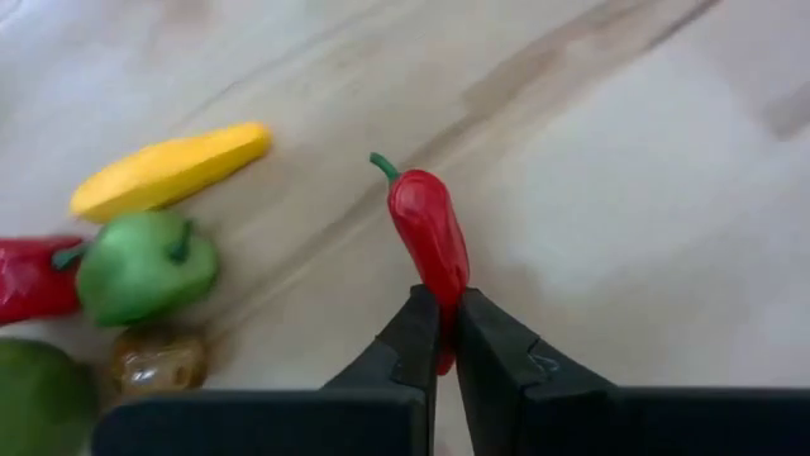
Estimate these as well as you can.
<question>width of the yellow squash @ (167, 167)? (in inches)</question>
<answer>0.7 inches.</answer>
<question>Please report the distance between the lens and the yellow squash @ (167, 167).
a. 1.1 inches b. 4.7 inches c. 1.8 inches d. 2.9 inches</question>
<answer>b.</answer>
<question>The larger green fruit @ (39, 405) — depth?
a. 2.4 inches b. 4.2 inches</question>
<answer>b.</answer>
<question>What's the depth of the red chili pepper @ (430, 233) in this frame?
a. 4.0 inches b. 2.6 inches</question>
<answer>a.</answer>
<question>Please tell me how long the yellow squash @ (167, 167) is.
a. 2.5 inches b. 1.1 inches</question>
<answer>a.</answer>
